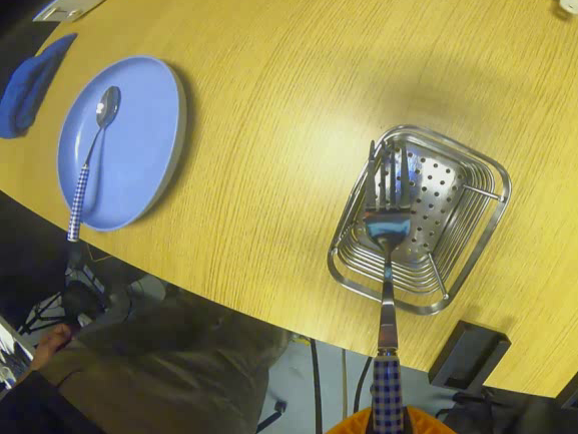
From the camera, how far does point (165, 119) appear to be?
11.75 inches

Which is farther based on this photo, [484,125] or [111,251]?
[111,251]

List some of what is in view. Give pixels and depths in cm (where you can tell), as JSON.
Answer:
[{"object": "wooden table", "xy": [545, 167], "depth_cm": 21.2}, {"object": "wire cutlery holder", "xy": [421, 218]}, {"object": "round blue plate", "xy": [144, 147], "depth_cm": 31.2}, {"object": "fork", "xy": [387, 308]}, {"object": "blue cloth", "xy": [29, 87]}, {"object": "spoon", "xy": [107, 107]}]

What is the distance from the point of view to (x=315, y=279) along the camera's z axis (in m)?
0.285

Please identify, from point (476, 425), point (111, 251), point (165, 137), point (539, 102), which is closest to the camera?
point (539, 102)

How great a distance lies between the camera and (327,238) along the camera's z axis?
276 mm

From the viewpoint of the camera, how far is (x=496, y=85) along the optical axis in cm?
21.6

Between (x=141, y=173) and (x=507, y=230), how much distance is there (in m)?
0.350

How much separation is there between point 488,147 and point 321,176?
0.139 m

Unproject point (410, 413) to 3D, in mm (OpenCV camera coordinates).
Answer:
(43, 88, 100)

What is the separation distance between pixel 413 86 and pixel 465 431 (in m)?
1.261

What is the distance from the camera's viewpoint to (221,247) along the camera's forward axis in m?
0.306

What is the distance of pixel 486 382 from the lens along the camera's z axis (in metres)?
0.250

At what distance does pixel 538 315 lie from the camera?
0.744ft

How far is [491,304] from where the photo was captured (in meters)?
0.240

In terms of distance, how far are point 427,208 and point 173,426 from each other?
36.3 cm

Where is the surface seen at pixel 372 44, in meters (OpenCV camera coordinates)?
(0.054, -0.174, 0.242)

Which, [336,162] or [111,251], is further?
[111,251]
